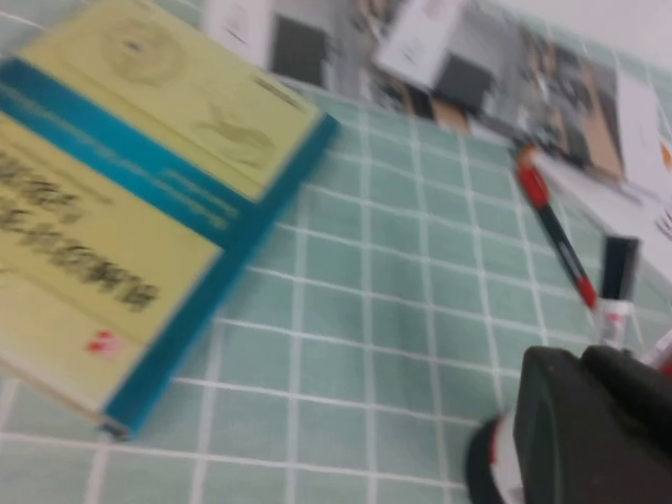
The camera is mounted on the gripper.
What's the camera's distance to the pen at 555,236? Tell me briefly.
Relative to the camera, the pen at 555,236 sits at a depth of 52 cm.

Depth comparison between point 422,394 and point 515,237: which is farther? Tell me briefly.
In this photo, of point 422,394 and point 515,237, the more distant one is point 515,237.

Is it point 546,29 or point 133,250 that's closer to the camera? Tell me briefly.
In the comparison between point 546,29 and point 133,250, the closer to the camera is point 133,250.

Pick the farther one: point 563,300 or point 662,401. Tell me briefly.
Of point 563,300 and point 662,401, the one with the larger depth is point 563,300.

How far apart are the pen at 555,236 and point 662,401 in real space, point to point? Tell me briefly.
The pen at 555,236 and point 662,401 are 45 cm apart.

What's the distance from my viewpoint to point 431,103? Tell me briefly.
From where the picture was taken, point 431,103 is about 54 cm away.

